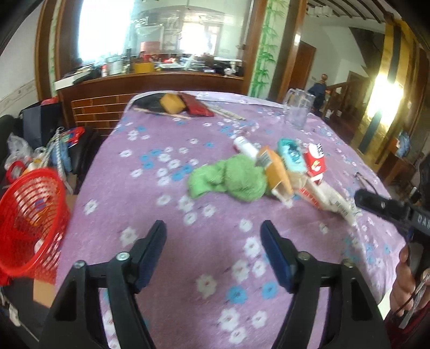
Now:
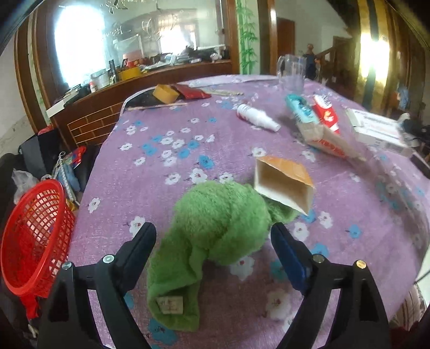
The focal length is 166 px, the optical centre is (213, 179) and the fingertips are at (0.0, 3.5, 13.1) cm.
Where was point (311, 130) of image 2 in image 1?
[294, 179]
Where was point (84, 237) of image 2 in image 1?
[79, 235]
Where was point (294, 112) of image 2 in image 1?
[282, 156]
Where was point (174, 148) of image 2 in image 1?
[169, 167]
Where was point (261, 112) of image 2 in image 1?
[255, 147]
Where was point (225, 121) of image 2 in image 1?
[221, 149]
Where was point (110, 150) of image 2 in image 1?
[111, 153]
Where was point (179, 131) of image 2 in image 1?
[177, 150]
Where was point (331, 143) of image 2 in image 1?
[310, 194]
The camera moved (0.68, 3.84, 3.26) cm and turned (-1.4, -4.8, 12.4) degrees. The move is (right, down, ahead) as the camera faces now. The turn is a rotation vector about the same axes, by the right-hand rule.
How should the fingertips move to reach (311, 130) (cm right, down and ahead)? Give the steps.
Same point in image 1: (294, 179)
Lens distortion: too large to triangulate
Estimated depth ≈ 22.3 cm
Right of the camera ≈ 15.7 cm
Down from the camera ≈ -7.8 cm
Offset = (right, down, depth) - fingertips = (15.7, -7.8, 22.3) - (0.0, 3.5, 13.1) = (15.7, -11.3, 9.2) cm
Between the fingers? no
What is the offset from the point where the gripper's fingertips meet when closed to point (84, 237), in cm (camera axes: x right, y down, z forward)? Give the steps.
Same point in image 1: (79, 235)
Lens distortion: significant, but it mostly cancels in the depth
Corrected for the turn = (79, 235) rotated by (1.4, 4.8, -12.4) degrees = (115, 252)
Disparity in x = 115 - 84 = 31 px
Pixels from centre = 115 - 213 = -98 px
Depth = (focal length · move right - pixels from centre · move ahead) / disparity = (166 · 0.68 - (-98) · 3.26) / 31 = (112.88 - (-319.48)) / 31 = 432.36 / 31 = 13.9 cm
Right of the camera ≈ -15.0 cm
Down from the camera ≈ 6.8 cm
Offset = (right, down, depth) - fingertips = (-15.0, 6.8, 13.9) - (0.0, 3.5, 13.1) = (-15.0, 3.3, 0.8) cm
Between the fingers? no
